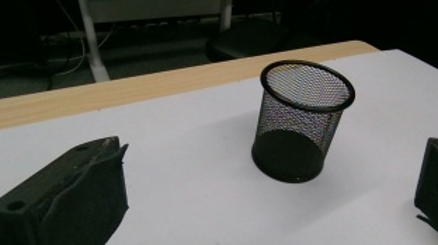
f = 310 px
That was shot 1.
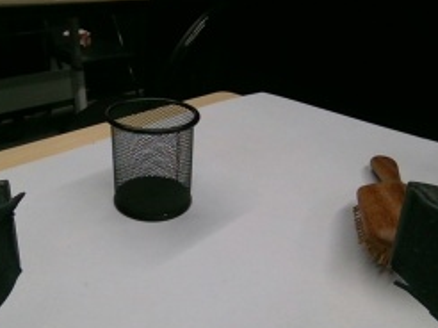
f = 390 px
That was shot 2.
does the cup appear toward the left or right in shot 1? right
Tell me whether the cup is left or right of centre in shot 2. left
